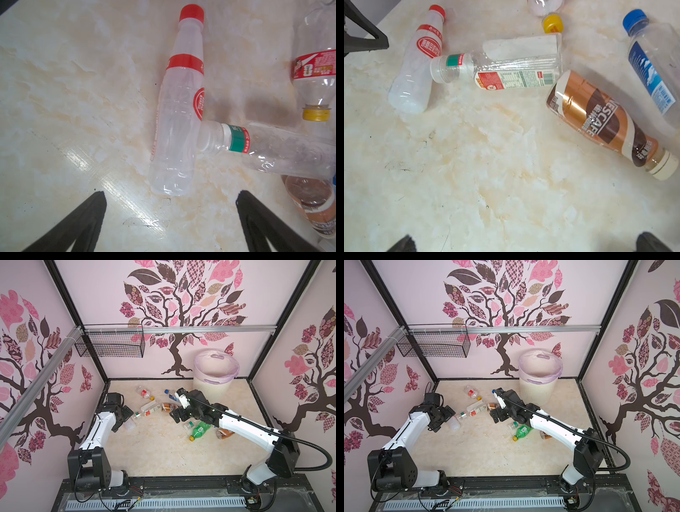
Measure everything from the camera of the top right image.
The camera sees the frosted red-capped bottle seen at (418,65) at a depth of 356 millimetres.
With respect to the fingers, the frosted red-capped bottle seen at (418,65) is located on the left.
To point right at the blue-capped bottle seen at (666,73), I need to shift 166 millimetres to the right and 13 millimetres up.
The lateral move that lines the hand up with the brown coffee bottle seen at (600,118) is 84 millimetres to the right.
Depth-wise, along the approach, the brown coffee bottle seen at (600,118) lies in front of the fingers by 174 millimetres.
The fingertips would draw level with the blue-capped bottle seen at (666,73) after a forward move of 205 millimetres.
